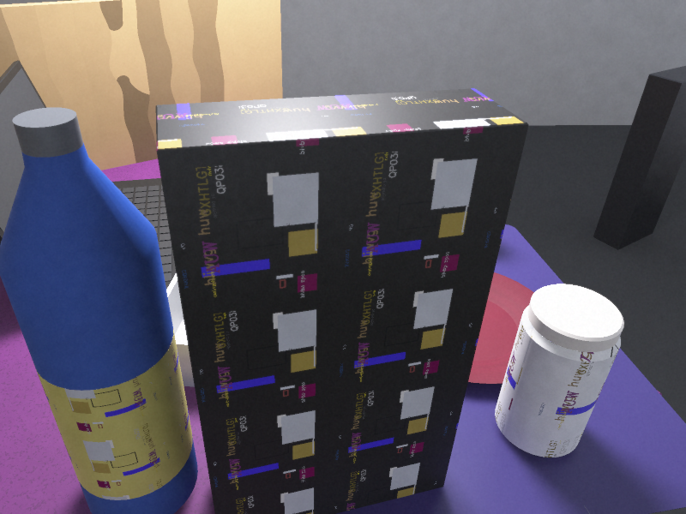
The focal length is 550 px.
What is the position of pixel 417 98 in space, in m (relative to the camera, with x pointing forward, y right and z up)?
(0.312, 0.042, 0.090)

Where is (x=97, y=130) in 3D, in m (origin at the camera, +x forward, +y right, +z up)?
(0.902, -0.404, 0.208)

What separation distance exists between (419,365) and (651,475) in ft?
0.892

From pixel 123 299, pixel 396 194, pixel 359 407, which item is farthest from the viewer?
pixel 359 407

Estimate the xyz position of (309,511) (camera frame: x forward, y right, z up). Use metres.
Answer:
(0.425, -0.026, -0.197)

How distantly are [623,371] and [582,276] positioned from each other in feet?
6.344

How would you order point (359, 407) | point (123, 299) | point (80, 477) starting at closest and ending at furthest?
point (123, 299) → point (359, 407) → point (80, 477)

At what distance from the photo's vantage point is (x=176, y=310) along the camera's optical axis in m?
0.598

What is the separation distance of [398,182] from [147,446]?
0.255 metres

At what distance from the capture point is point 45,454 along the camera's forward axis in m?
0.473

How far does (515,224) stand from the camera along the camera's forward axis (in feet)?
8.948

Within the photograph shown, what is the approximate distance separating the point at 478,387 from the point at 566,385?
0.132m

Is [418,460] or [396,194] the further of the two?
[418,460]

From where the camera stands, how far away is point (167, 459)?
40.1cm

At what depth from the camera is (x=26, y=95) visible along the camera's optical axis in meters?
0.735

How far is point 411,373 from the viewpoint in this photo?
1.208 feet

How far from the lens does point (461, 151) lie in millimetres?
282

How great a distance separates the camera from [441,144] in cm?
27.7

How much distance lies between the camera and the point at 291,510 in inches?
16.44

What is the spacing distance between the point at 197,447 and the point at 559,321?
1.065 ft

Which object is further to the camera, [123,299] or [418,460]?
[418,460]

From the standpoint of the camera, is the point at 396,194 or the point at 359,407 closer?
the point at 396,194

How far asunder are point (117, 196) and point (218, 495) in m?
0.216
